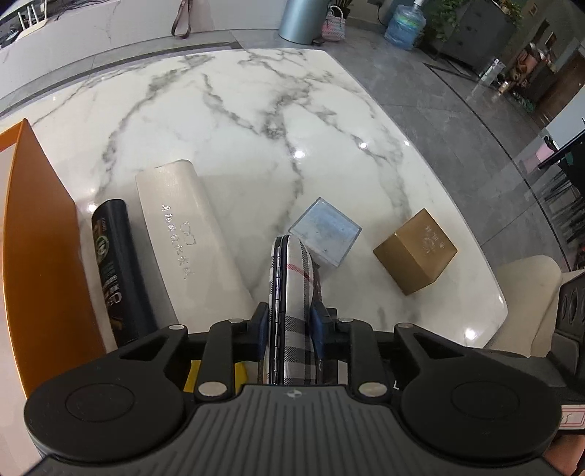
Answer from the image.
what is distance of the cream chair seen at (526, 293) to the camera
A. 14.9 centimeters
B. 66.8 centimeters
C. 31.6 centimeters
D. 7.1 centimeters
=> C
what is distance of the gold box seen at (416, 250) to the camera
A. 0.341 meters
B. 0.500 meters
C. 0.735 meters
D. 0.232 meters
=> D
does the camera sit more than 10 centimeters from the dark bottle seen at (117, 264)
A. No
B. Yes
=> B
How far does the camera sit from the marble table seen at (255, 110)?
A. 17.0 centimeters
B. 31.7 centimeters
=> B
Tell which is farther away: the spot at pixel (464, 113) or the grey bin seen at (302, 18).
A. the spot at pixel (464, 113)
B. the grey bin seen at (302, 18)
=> A
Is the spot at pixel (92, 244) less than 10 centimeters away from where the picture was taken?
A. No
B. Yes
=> A
